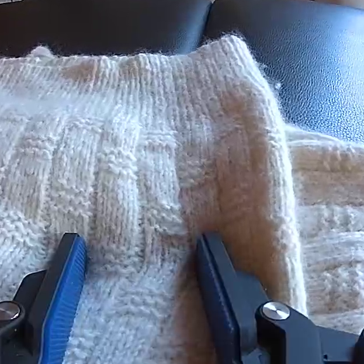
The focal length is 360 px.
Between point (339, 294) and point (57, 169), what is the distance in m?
0.113

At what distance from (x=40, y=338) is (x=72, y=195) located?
0.221 ft

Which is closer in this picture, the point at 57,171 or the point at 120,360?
the point at 120,360

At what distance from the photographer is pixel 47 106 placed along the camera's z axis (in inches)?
6.80

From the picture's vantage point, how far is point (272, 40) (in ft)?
0.987

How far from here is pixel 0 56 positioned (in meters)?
0.300

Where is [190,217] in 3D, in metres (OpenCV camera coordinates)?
(0.003, 0.012, 0.127)

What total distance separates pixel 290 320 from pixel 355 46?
30.1 cm

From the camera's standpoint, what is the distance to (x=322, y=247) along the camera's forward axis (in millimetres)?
116

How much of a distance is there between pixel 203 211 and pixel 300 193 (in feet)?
0.128

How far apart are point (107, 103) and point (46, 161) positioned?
50mm

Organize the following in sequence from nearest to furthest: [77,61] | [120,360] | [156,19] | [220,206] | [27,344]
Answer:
[27,344] < [120,360] < [220,206] < [77,61] < [156,19]

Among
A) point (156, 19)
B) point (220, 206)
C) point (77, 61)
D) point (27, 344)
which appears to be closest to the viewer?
point (27, 344)

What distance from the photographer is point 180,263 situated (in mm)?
117

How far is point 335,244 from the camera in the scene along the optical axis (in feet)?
0.379

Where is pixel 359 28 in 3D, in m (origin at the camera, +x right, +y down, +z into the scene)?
(0.194, -0.156, 0.327)

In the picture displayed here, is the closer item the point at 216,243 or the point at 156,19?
the point at 216,243

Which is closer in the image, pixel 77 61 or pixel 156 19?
pixel 77 61

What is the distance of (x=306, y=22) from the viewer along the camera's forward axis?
1.091ft

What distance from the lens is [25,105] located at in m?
0.173

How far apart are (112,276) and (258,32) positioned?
0.282 metres

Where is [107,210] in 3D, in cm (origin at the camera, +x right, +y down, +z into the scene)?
(-2.7, 1.0, 12.7)

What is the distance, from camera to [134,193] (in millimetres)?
132
